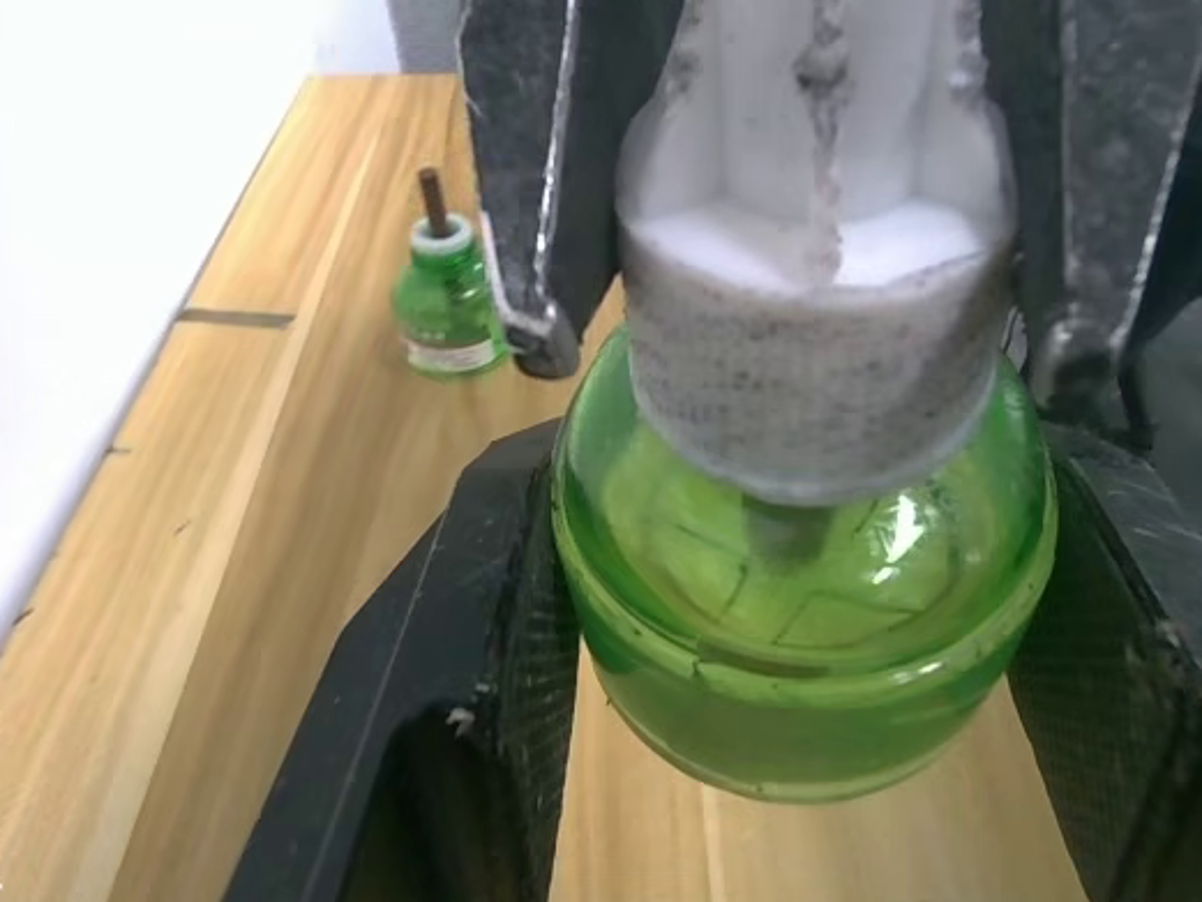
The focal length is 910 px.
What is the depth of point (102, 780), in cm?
22.7
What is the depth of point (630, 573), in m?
0.067
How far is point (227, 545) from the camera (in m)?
0.276
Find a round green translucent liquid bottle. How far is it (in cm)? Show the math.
Position in the image: (799, 654)
Edges: (561, 554), (1037, 597)
Span in pixels = √((1037 - 561)² + (597 - 554)²) = 478 px
Physical span ≈ 3.6 cm
Depth = focal length · physical span / span in pixels = 910 · 3.6 / 478 = 6.9 cm
